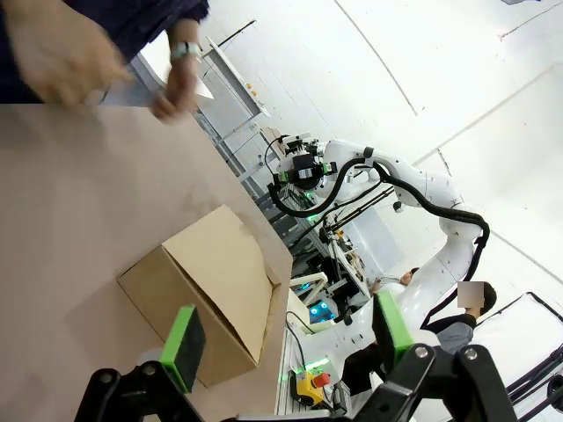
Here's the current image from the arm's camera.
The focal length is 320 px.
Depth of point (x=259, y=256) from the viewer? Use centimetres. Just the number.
56.7
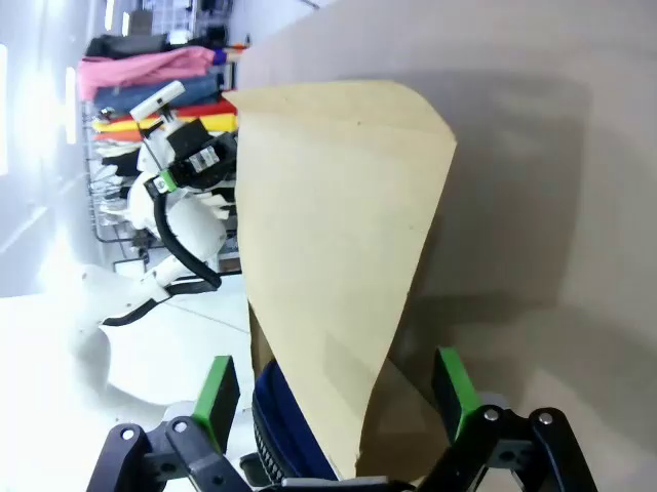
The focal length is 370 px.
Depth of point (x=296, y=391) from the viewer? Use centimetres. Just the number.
22.9
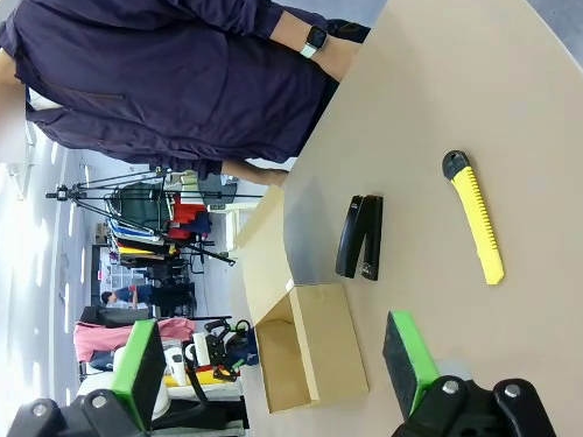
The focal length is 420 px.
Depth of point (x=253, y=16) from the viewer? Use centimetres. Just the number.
63.4
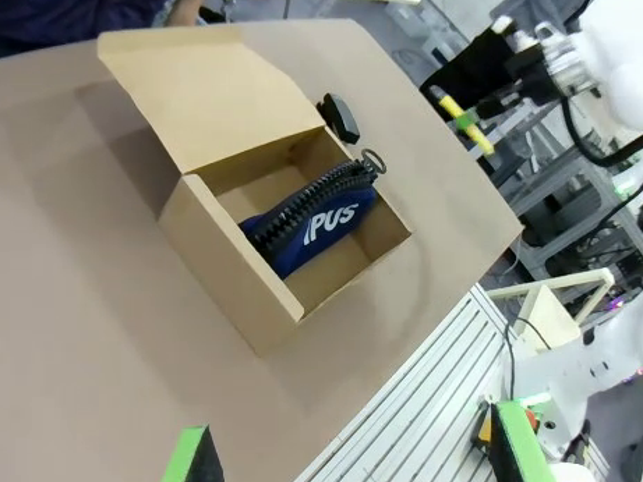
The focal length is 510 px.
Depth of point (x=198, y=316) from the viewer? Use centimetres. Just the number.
50.3
